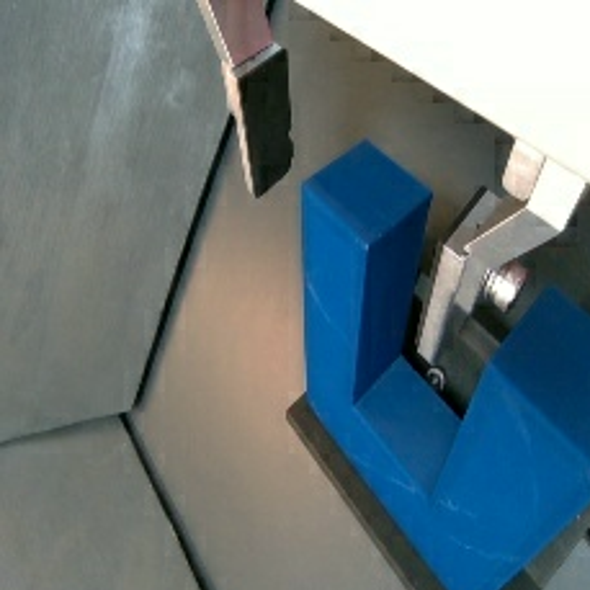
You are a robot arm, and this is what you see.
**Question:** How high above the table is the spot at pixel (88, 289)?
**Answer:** Its height is 45 millimeters.

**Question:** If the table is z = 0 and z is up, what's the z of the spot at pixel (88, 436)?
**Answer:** Its height is 25 millimeters.

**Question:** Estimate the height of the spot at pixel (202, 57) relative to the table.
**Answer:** It's 26 millimeters up.

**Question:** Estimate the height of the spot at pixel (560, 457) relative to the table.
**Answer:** Its height is 92 millimeters.

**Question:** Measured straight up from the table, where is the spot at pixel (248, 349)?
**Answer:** It's 0 millimeters up.

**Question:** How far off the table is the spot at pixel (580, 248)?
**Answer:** It's 0 millimeters up.

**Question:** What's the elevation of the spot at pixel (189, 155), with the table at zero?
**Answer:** Its height is 18 millimeters.

